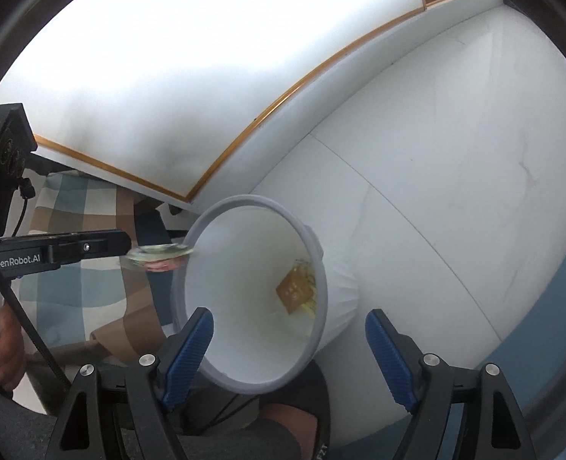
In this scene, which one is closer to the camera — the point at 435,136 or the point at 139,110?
the point at 139,110

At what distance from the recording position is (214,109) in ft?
1.11

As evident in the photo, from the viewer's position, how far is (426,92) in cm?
36.4

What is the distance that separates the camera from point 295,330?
36.5cm

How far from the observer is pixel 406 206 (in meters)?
0.34

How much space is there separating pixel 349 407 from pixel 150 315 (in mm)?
341

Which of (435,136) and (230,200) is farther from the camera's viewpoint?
(435,136)

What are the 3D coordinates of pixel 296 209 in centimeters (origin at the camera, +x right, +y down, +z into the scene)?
(2.7, -4.0, 45.1)

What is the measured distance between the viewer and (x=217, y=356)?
236mm

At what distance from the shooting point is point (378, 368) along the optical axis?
299 mm

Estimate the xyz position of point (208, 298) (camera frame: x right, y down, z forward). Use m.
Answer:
(-0.096, 0.087, 0.282)

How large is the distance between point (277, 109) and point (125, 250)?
36.0cm

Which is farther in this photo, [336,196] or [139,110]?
[336,196]

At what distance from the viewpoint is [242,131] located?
39.9cm

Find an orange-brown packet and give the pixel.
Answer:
(294,290)

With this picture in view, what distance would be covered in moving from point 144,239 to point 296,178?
313 millimetres

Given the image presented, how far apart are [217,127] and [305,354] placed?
1.208ft

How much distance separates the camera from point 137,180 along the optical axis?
1.146 ft
